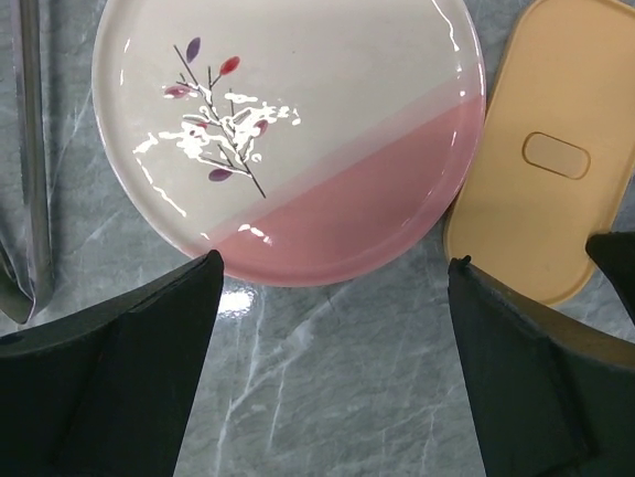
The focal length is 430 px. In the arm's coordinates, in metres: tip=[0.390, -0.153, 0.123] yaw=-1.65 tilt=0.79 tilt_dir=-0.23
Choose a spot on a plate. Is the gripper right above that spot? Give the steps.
Plate: at (290, 95)
Where the gripper would land: (316, 227)
Error right in the image: about -0.015 m
Error up in the image: about 0.074 m
Image right, in the arm's axes = (cos(yaw), sin(yaw)) = (cos(-1.65), sin(-1.65)) = (-0.079, -0.997)
Image up, in the arm's axes = (-sin(yaw), cos(yaw)) = (0.997, -0.079)
Move = error right * image right + error up * image up = -0.015 * (-0.079, -0.997) + 0.074 * (0.997, -0.079) = (0.075, 0.009) m
Goal = tip + move = (0.390, -0.153) + (0.075, 0.009) = (0.465, -0.144) m
Distance to move = sqrt(0.075^2 + 0.009^2) = 0.076 m
Lined up (within 0.02 m)? 0.076 >= 0.02, so no
